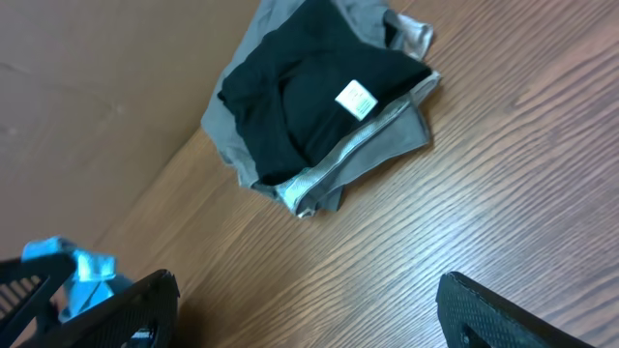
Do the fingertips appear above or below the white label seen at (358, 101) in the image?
below
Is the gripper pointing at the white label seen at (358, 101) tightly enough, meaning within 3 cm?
nope
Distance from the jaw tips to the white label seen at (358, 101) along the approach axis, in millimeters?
approximately 252 mm
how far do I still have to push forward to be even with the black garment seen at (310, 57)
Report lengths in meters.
approximately 0.328 m
